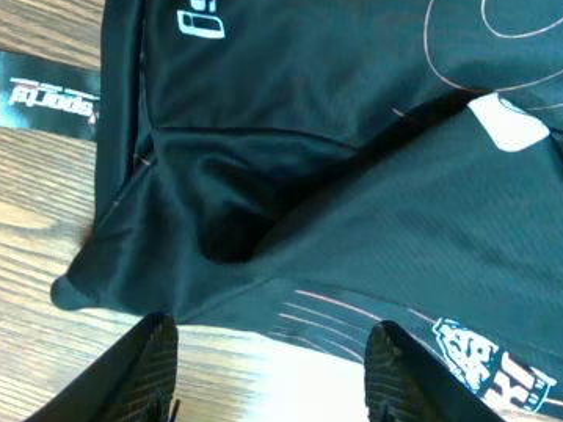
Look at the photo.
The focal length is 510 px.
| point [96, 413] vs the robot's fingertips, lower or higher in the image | lower |
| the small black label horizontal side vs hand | left |
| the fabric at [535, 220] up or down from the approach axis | down |
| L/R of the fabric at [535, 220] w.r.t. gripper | right |
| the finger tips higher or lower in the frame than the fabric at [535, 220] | lower |
